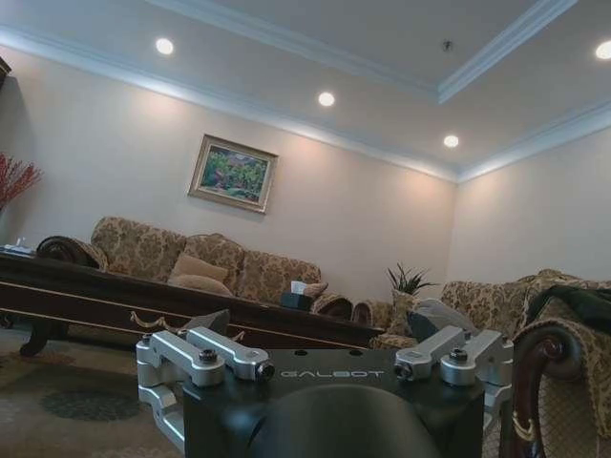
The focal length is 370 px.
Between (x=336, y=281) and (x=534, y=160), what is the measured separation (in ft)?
7.358

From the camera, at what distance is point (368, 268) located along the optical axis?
4091mm

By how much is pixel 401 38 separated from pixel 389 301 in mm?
2501

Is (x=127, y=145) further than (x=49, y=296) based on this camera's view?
Yes

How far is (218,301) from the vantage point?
1537 mm

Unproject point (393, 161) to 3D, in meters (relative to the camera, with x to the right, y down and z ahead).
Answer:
(1.089, -0.828, 4.381)

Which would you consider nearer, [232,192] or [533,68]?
[533,68]

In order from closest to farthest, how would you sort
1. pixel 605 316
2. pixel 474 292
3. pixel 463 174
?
pixel 605 316 → pixel 474 292 → pixel 463 174

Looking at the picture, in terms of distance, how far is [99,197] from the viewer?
348.0 centimetres

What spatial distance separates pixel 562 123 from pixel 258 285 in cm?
307.2

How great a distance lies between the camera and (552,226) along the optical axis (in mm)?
3126

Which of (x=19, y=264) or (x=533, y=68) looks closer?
(x=19, y=264)

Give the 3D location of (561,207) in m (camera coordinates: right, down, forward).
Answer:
(2.179, -0.207, 3.091)

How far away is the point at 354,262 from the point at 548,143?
7.045ft

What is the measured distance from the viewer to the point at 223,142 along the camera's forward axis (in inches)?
152.28

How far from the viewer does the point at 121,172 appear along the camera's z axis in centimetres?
356.6

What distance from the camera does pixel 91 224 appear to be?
11.227ft

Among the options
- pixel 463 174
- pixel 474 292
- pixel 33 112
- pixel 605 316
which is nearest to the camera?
pixel 605 316

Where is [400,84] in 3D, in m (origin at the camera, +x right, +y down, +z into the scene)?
(0.883, -1.314, 3.300)

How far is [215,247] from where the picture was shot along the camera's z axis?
344.3 cm

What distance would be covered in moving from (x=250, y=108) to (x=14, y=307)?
10.239 ft

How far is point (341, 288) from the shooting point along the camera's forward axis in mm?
3953

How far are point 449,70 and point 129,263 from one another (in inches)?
124.18
